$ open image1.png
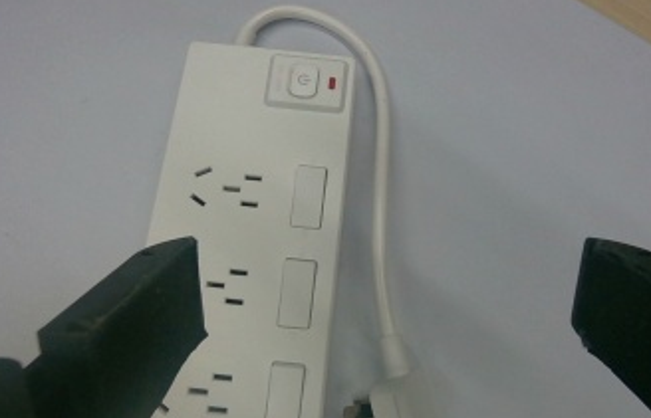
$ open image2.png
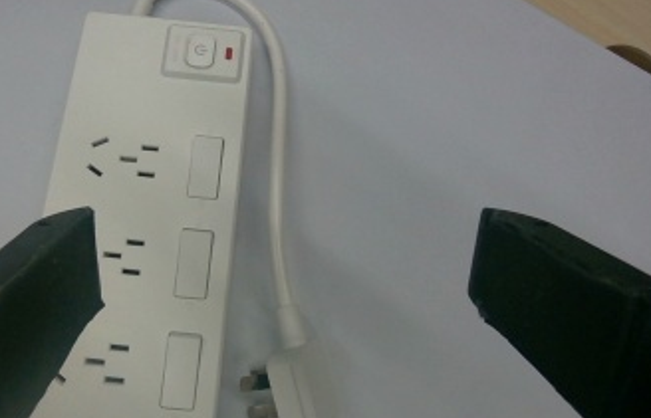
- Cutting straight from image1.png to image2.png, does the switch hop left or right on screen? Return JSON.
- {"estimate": "left"}
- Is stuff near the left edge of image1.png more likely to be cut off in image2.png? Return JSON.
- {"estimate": "yes"}
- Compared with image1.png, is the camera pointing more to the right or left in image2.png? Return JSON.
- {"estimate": "right"}
